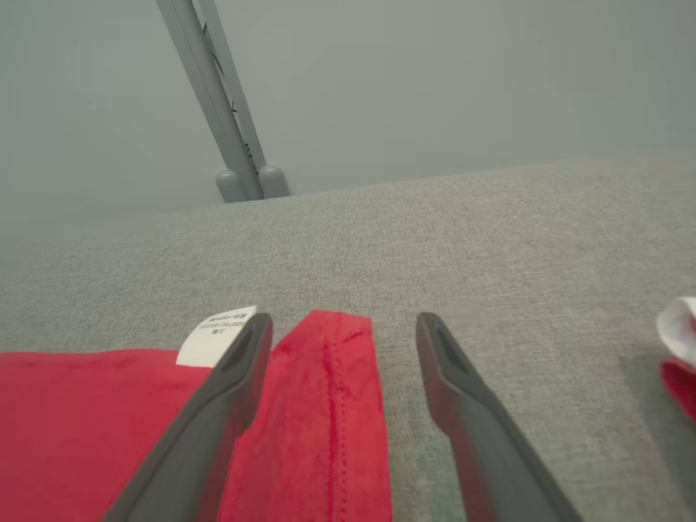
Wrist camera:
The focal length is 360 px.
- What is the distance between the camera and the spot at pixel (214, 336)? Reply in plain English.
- The distance between the lens and the spot at pixel (214, 336) is 14.5 cm.
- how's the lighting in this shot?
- a bit dim and flat
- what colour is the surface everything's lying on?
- grey
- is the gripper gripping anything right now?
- no, its fingers are open
